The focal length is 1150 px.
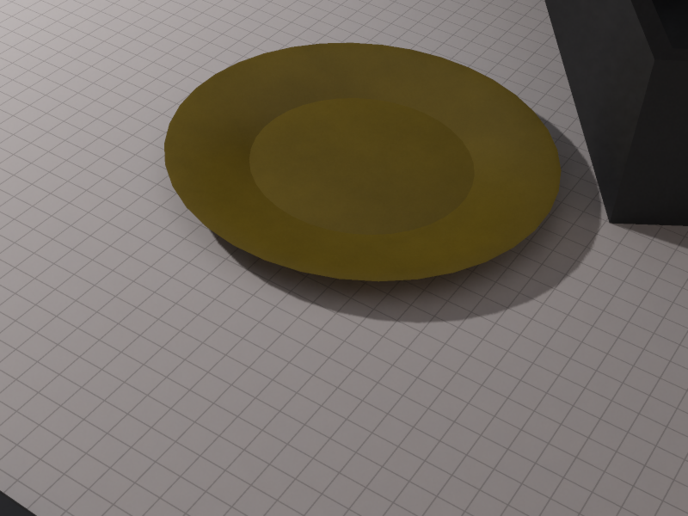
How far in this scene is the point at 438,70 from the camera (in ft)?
2.69

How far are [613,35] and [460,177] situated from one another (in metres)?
0.13

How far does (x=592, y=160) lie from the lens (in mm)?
770

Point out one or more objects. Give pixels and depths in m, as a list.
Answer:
- plate (362, 162): 0.751 m

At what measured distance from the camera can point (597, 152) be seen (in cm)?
75.9

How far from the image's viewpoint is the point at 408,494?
0.56m

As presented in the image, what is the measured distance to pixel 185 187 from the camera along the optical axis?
703 millimetres

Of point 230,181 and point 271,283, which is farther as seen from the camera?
point 230,181

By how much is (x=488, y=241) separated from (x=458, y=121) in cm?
13.3

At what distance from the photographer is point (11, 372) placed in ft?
1.98

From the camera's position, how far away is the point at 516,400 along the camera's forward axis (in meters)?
0.61

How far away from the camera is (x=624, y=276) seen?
2.258ft

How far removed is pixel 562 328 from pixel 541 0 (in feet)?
1.24

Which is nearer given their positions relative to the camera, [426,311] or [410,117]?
[426,311]

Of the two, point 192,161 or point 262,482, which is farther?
point 192,161

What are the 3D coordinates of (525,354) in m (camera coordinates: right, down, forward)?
(0.100, 0.053, 0.635)

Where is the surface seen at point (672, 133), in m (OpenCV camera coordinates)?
(0.194, -0.073, 0.680)

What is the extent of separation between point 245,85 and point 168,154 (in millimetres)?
98
